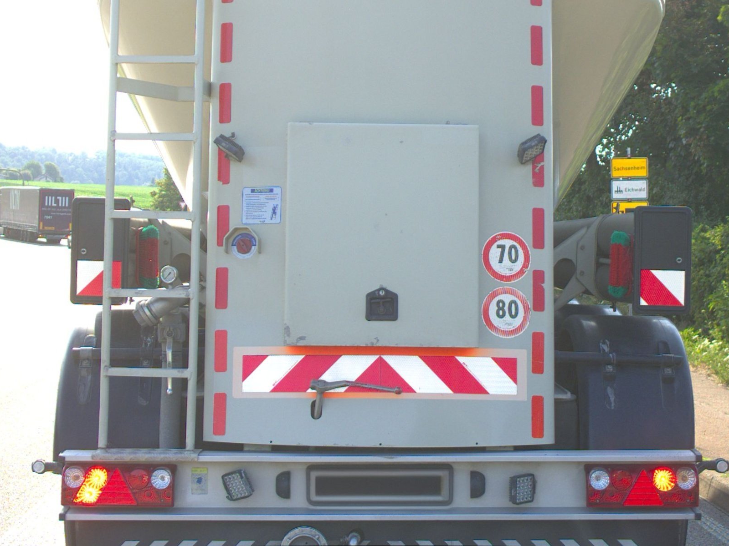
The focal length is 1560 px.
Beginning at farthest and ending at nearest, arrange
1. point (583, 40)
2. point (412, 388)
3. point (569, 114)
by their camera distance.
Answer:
point (569, 114)
point (583, 40)
point (412, 388)

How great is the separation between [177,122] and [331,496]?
2.07 metres

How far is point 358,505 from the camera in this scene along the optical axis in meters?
5.99

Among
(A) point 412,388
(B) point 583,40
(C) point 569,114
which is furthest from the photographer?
(C) point 569,114

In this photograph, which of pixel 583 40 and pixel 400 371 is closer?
pixel 400 371

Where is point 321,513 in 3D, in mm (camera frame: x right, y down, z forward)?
(-160, 898, 5871)

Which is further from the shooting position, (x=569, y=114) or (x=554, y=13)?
(x=569, y=114)

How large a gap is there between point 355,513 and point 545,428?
782 millimetres

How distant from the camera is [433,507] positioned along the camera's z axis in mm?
5870

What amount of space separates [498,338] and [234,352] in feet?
3.30

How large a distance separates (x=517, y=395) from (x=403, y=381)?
0.44m

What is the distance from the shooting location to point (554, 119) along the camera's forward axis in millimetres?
6044

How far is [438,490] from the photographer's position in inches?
233

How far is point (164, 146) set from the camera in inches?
295

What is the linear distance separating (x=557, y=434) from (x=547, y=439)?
0.09 meters

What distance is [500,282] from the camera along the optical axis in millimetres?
5923

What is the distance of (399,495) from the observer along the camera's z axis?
5.88m

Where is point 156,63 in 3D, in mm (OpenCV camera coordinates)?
(-885, -890, 6655)

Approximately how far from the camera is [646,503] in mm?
5792

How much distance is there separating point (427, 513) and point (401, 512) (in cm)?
16

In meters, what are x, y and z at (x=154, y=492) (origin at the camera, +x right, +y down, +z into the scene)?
(-0.79, 0.82, 5.90)

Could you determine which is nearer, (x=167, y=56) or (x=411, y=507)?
(x=411, y=507)

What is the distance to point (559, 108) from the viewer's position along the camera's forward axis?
6.20 meters
